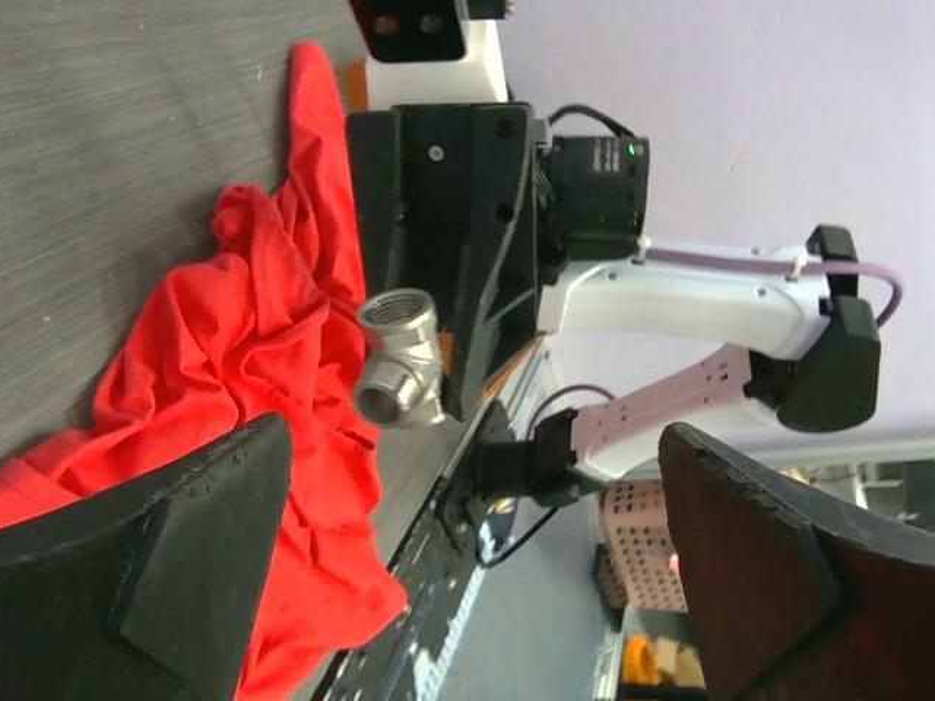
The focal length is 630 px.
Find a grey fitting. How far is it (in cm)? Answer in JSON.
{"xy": [402, 371], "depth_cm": 20.2}
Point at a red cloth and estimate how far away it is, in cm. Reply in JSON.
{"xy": [243, 349], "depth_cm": 38.7}
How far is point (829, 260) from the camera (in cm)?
39.3
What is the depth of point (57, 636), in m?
0.066
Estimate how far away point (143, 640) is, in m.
0.083
